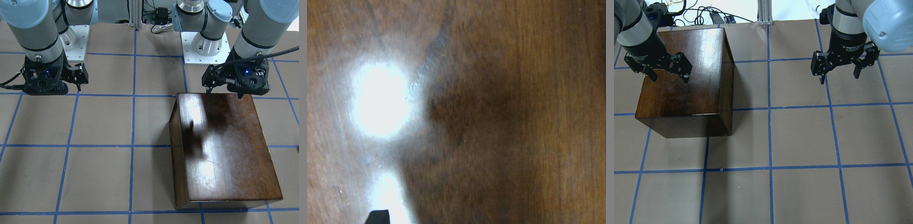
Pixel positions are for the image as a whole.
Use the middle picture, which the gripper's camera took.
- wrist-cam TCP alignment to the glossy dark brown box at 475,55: left 9 mm, then up 70 mm
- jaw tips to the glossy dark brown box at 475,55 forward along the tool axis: 64 mm
